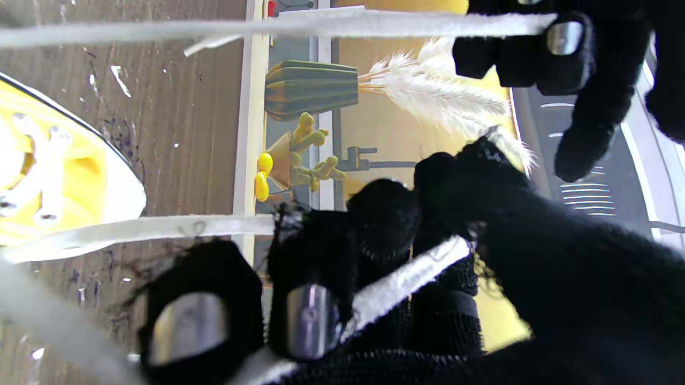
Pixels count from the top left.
From the surface at 95,101, how far is the surface at 109,83 (cm)? No need to be exact.
Around 3 centimeters
So which is further, the surface at 372,174 or the surface at 95,101?
The surface at 372,174
Is the gap between the camera and the surface at 109,83 smaller than 54 centimeters?
Yep
Tell me how far into the scene the surface at 233,205 sits, measured from the camera. Measure in cm. No need to be exact.
Around 51 centimeters
Figure out whether the surface at 207,86 or the surface at 443,74 is nearer the camera.
The surface at 207,86
